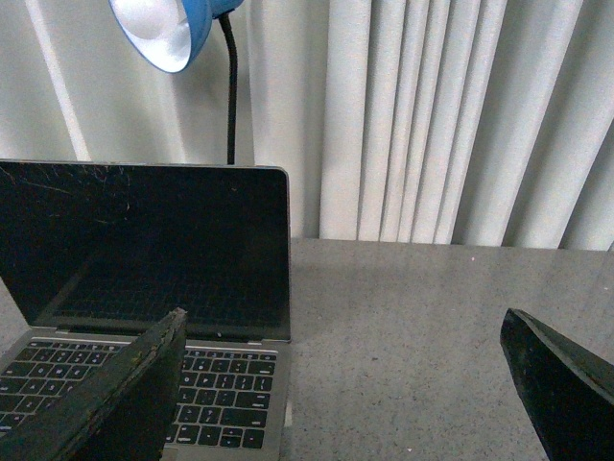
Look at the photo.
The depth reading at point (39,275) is 0.388 meters.
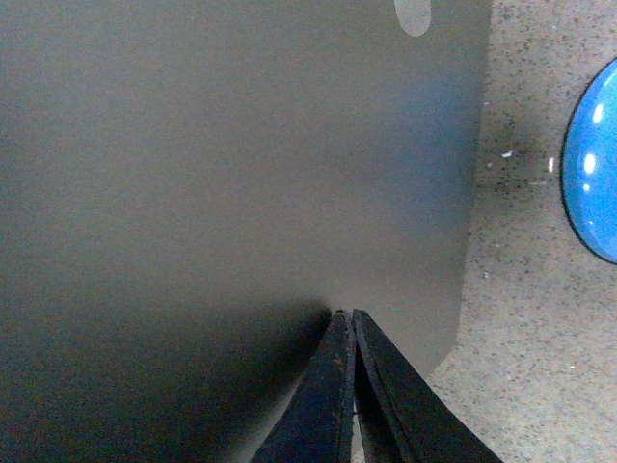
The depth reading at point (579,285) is 0.250 meters.
